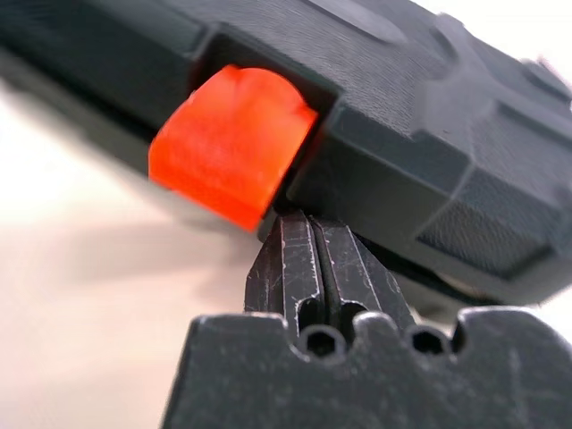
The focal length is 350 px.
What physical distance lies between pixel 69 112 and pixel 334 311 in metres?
0.12

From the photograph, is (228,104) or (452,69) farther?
(452,69)

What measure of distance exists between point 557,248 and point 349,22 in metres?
0.09

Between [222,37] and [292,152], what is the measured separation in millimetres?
33

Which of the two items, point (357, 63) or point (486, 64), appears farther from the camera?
point (486, 64)

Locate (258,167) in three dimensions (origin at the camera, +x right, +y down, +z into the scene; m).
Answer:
(-0.005, -0.010, 0.076)

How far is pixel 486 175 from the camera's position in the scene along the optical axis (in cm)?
8.9

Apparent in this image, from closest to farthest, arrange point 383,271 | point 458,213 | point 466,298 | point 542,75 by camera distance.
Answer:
point 383,271, point 458,213, point 466,298, point 542,75

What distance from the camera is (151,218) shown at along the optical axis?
120 millimetres

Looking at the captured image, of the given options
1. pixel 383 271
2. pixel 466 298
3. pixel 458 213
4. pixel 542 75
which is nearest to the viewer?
pixel 383 271

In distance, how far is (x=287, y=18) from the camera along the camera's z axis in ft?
0.32

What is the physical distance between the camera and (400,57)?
0.10m

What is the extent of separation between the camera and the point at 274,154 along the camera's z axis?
0.08 metres

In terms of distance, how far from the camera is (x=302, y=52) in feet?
0.29

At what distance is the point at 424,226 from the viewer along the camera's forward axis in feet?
0.30

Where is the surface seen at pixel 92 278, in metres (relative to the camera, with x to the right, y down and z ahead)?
(-0.057, 0.020, 0.105)

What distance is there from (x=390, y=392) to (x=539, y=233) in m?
0.08

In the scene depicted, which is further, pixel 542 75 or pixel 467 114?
pixel 542 75

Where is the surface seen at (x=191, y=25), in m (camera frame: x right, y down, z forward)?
(-0.022, -0.045, 0.083)

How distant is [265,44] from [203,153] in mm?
32

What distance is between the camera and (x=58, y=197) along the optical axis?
114 mm

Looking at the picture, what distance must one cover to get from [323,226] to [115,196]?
0.249 feet

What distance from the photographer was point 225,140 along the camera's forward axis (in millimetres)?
76
